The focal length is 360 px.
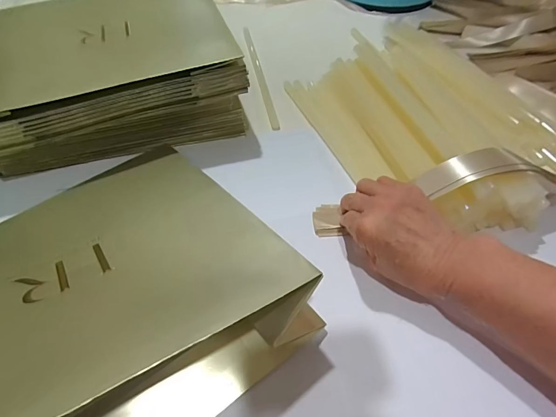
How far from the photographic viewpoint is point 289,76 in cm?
56.9

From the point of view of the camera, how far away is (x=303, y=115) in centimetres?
50.3

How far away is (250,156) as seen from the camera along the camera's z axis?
0.449 m

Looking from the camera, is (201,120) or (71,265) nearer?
(71,265)

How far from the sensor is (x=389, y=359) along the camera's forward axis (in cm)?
28.0

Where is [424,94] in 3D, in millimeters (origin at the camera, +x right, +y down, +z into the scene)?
(210, -163, 519)

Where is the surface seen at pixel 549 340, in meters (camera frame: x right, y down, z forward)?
(0.172, 0.084, 0.230)

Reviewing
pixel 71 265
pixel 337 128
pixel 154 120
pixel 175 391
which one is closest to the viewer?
pixel 175 391

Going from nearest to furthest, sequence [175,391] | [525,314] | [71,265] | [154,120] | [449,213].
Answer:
[525,314] < [175,391] < [71,265] < [449,213] < [154,120]

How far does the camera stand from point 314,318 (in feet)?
0.964

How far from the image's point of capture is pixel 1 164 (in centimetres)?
43.3

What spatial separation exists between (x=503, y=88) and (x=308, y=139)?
298 millimetres

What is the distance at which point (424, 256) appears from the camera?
0.276 metres

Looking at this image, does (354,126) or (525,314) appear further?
(354,126)

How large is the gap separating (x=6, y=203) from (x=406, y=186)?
440mm

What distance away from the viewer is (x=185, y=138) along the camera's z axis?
46.9 centimetres

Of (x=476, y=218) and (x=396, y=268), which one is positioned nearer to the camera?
(x=396, y=268)

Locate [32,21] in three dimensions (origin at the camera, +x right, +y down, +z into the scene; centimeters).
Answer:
(-32.7, -24.9, 48.3)

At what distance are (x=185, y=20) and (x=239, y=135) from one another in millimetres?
180

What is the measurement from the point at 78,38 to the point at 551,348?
570 millimetres

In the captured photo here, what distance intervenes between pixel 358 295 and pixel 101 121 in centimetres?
33.0

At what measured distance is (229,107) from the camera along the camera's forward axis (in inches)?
17.62

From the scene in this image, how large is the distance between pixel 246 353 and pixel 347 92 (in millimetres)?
377
